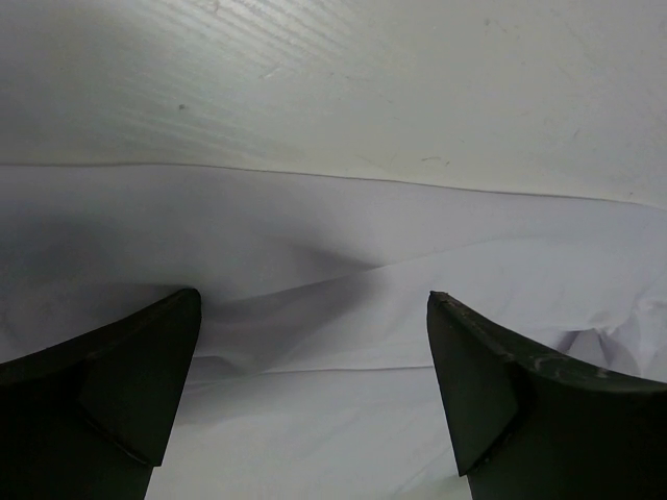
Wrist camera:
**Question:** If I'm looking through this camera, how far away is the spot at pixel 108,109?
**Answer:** 113 mm.

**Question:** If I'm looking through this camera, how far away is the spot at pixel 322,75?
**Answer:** 135 mm.

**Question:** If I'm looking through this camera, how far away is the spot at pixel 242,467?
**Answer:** 213 mm.

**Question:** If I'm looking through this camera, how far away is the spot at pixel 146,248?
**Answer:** 136 mm.

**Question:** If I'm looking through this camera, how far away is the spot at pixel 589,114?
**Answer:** 205 mm.

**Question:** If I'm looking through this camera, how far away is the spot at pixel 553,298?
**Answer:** 278 mm.

